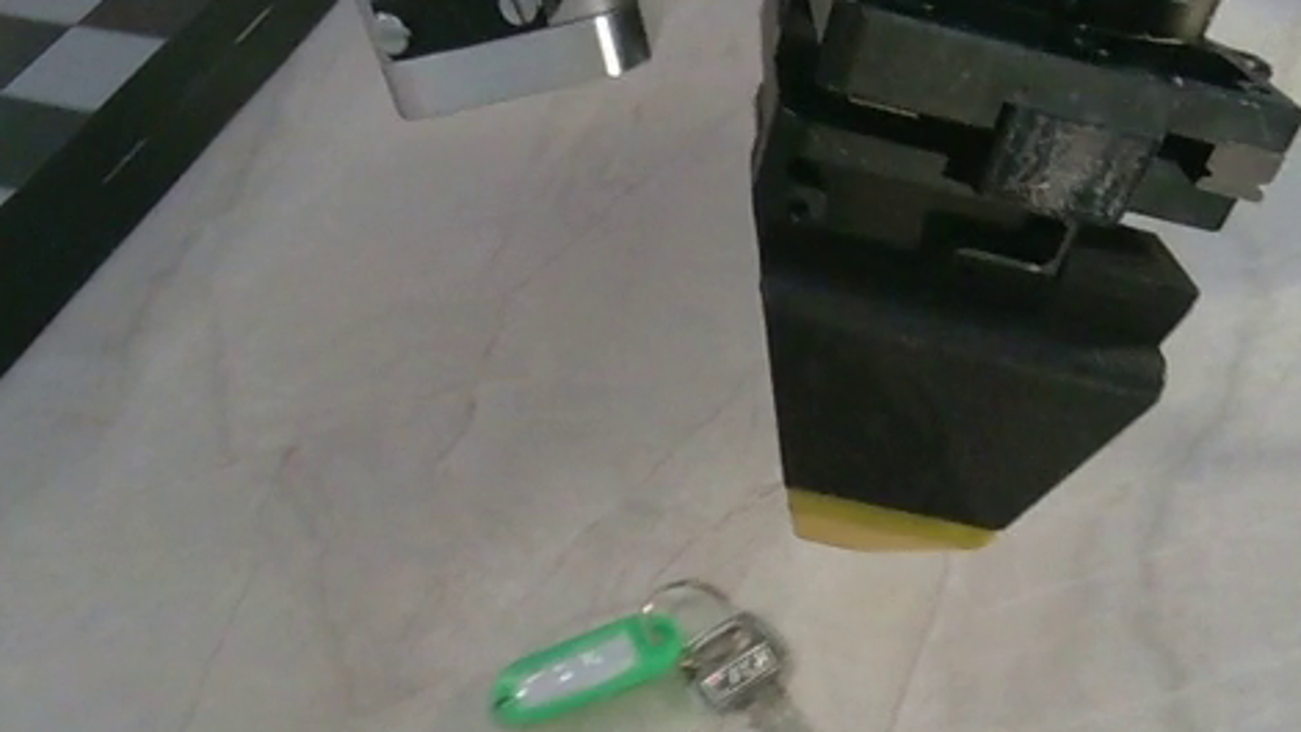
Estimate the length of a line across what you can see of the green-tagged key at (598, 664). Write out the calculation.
Actual span ≈ 4.8 cm
Opposite edges: (494, 704), (679, 633)
Span in the image = sqrt((679 - 494)^2 + (704 - 633)^2) = 198 px
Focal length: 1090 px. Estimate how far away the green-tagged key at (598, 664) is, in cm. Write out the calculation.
Depth = focal length * actual span / span in the image = 1090 * 4.8 / 198 = 26.4 cm
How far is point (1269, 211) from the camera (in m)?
0.336
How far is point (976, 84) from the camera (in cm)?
12.3
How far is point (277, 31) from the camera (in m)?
0.416
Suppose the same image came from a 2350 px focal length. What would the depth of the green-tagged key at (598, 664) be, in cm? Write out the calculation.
Depth = focal length * actual span / span in the image = 2350 * 4.8 / 198 = 57.0 cm
